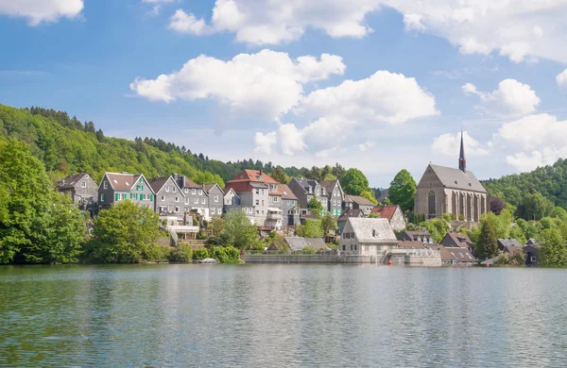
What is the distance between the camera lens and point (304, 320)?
3195 cm

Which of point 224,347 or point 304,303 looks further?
point 304,303

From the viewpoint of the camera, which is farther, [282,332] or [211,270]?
[211,270]

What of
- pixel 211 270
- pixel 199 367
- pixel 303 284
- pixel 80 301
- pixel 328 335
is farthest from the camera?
pixel 211 270

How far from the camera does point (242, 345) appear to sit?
2519 cm

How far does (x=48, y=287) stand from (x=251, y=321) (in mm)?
21299

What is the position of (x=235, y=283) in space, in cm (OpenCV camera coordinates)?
(-369, 771, 5350)

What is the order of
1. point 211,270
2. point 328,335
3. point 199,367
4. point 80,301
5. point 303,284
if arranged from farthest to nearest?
point 211,270, point 303,284, point 80,301, point 328,335, point 199,367

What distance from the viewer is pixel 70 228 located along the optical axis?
261 feet

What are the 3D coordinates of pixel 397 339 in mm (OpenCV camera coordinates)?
(4425, 6041, 26891)

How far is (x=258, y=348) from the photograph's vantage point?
2466cm

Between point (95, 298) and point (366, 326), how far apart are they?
17.6m

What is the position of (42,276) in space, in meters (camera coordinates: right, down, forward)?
(-20.39, 7.78, 58.44)

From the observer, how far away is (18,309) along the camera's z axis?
112 ft

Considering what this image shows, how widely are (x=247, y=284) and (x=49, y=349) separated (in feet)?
96.3

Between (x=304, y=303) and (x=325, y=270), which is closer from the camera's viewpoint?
(x=304, y=303)

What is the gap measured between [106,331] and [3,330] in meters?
4.02

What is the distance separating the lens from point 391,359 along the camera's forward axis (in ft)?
75.6

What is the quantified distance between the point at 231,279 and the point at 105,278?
10.3 metres

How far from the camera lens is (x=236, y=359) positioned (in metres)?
22.8

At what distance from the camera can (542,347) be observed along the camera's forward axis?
996 inches

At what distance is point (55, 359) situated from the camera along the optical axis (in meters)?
22.1

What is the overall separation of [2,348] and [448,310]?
22.2 metres
